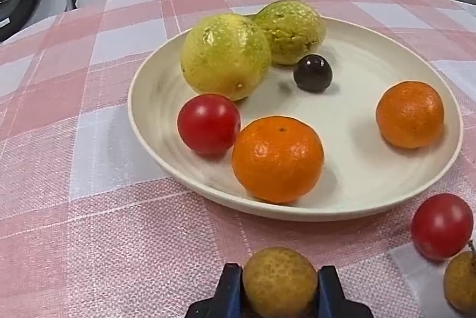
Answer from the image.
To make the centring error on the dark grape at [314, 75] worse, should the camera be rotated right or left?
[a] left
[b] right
a
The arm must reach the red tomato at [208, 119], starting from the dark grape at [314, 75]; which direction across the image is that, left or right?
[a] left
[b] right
a
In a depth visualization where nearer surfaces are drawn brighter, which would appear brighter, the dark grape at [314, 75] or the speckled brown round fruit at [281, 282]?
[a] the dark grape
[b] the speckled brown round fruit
b
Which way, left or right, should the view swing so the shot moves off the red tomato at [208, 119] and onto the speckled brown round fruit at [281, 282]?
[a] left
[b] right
b
